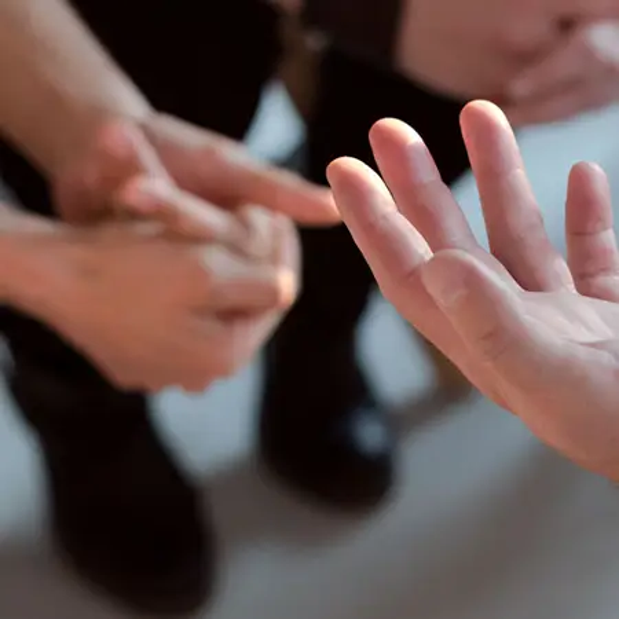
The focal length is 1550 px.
Q: Jaw opening for the shoe seen at 325,431? No need to be exact.
A: 0.1m.
Q: Find the real distance, not the image one, between the black boot seen at 110,483 and the shoe seen at 325,431.
A) 0.1m
B) 0.2m
A: B
Q: What's the minimum gripper opening that fits around the black boot seen at 110,483?
A) 0.1m
B) 0.2m
A: A
Q: wondering how long the black boot seen at 110,483 is
A) 0.3m
B) 1.0m
C) 0.6m
D) 0.4m
A: A
